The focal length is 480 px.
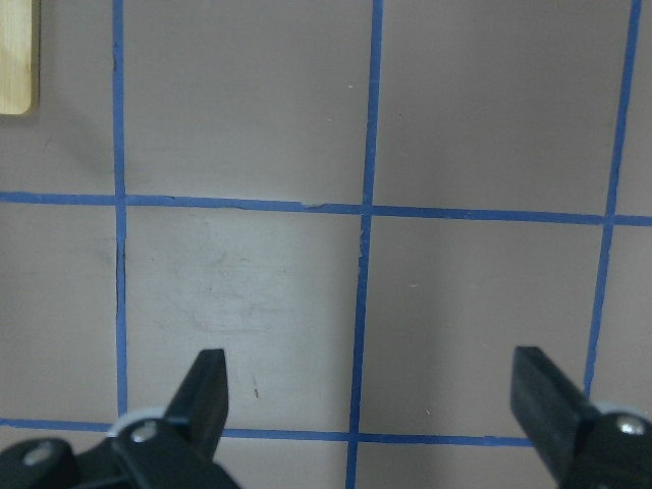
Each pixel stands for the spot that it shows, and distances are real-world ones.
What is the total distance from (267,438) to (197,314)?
150 millimetres

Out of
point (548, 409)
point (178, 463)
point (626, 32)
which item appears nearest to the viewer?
point (178, 463)

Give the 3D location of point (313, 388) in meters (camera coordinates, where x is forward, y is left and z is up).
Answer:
(0.491, 0.022, -0.150)

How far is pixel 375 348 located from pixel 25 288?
0.354 metres

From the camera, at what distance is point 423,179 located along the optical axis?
46.1cm

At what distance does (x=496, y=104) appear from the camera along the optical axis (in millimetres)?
452

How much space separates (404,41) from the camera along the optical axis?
1.453ft

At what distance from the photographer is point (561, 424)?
4.40 inches

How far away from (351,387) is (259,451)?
120 mm

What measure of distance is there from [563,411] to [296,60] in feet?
1.325

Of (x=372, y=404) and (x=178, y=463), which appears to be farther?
(x=372, y=404)

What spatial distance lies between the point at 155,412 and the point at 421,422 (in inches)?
10.77

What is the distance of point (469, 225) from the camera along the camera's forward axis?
46.8 cm

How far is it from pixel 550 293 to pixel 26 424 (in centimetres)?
55.4

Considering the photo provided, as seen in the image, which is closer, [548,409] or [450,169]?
[548,409]

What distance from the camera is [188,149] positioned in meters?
0.455

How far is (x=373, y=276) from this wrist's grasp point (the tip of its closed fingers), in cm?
31.6

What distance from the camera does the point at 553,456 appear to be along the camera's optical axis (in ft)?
0.379

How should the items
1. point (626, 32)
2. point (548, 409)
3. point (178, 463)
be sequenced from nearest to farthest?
1. point (178, 463)
2. point (548, 409)
3. point (626, 32)

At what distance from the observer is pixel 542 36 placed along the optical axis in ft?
1.454

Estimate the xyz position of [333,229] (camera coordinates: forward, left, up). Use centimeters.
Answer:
(46.7, 0.1, 1.3)

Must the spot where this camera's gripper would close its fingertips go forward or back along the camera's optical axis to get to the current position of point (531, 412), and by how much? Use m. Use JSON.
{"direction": "back", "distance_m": 0.029}

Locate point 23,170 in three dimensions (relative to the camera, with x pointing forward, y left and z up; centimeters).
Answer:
(45.6, 29.8, 6.9)

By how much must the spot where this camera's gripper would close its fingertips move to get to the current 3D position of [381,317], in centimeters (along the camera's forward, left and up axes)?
(32.1, -3.6, -3.6)

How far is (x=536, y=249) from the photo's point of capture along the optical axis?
47.2cm

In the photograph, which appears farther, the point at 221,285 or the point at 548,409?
the point at 221,285

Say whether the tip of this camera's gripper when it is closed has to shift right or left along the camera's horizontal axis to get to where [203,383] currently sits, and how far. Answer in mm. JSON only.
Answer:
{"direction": "left", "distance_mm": 45}
